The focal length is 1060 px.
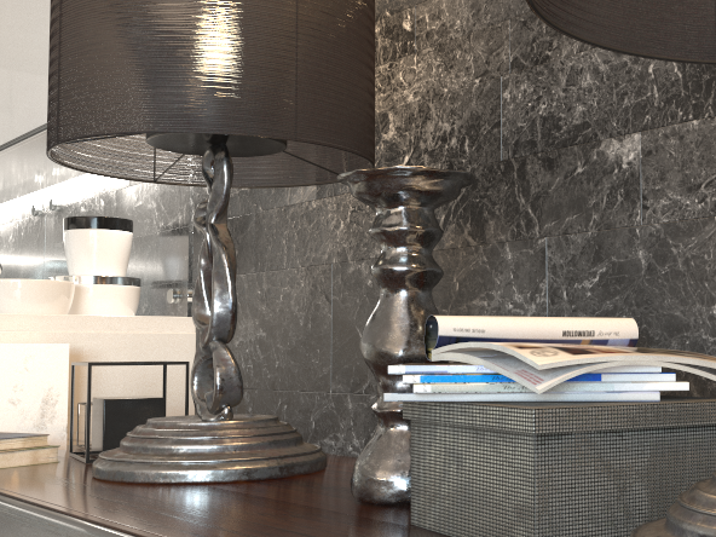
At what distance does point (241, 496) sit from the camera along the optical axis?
1.66m

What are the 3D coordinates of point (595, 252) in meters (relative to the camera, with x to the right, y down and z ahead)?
(0.38, -0.03, 1.68)

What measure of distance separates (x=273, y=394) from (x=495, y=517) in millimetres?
1425

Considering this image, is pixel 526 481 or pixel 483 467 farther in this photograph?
pixel 483 467

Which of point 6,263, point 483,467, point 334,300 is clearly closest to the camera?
point 483,467

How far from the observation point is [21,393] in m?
2.53

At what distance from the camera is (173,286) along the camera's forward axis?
297 cm

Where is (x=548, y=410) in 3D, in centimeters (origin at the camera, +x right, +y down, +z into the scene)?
(20, 15, 108)

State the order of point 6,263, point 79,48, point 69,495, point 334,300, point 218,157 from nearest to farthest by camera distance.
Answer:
point 69,495, point 79,48, point 218,157, point 334,300, point 6,263

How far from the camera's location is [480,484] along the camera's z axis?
3.89 ft

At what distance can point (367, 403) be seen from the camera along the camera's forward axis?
2.21 m

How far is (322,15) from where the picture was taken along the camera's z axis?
1.89 m

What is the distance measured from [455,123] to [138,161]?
2.32ft

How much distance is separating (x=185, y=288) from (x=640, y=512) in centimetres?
194

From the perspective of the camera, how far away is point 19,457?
2.21m

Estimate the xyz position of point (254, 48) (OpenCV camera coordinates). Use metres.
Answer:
(-0.17, -0.37, 1.82)

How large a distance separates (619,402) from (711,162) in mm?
483

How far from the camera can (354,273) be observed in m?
2.27

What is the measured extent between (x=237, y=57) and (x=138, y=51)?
0.16 metres

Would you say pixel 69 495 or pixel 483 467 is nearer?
pixel 483 467

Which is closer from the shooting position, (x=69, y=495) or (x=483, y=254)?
(x=69, y=495)

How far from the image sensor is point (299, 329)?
8.05ft

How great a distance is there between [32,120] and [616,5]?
2.04 m
